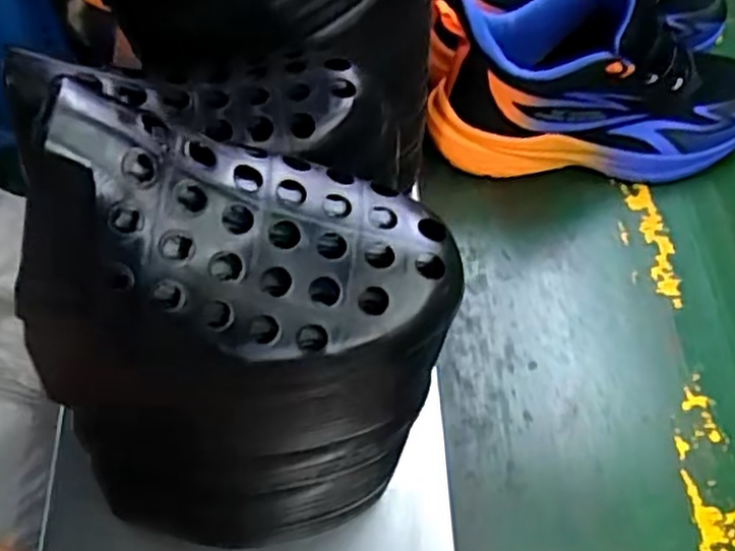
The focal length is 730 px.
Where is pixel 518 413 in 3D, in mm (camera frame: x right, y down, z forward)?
(101, 93, 480)

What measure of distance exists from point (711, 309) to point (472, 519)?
240 millimetres

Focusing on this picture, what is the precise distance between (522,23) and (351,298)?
391 millimetres

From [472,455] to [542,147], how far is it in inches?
9.79

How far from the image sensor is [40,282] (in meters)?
0.242

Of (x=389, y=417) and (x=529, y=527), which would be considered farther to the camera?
(x=529, y=527)

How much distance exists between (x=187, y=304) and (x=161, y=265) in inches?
0.61

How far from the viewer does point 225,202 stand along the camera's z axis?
0.818ft

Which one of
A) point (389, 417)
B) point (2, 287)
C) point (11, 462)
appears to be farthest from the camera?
point (2, 287)

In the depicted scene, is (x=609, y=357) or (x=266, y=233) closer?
(x=266, y=233)

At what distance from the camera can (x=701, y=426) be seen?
0.483 m

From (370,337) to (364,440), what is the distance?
0.245ft

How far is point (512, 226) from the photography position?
22.80 inches

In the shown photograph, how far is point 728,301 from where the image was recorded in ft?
1.771

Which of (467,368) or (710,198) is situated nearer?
(467,368)

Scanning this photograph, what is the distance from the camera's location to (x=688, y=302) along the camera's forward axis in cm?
53.8

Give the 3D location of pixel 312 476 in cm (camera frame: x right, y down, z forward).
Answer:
(-2.6, 9.4, 32.5)

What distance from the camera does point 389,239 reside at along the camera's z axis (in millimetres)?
264

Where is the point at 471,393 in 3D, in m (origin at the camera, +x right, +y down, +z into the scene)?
(0.069, 0.081, 0.481)

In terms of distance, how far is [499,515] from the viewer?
1.453ft

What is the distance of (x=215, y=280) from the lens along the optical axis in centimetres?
24.6

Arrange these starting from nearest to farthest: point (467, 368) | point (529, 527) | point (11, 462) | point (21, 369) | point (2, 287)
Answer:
point (529, 527)
point (467, 368)
point (11, 462)
point (21, 369)
point (2, 287)

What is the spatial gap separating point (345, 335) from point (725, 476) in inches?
13.24
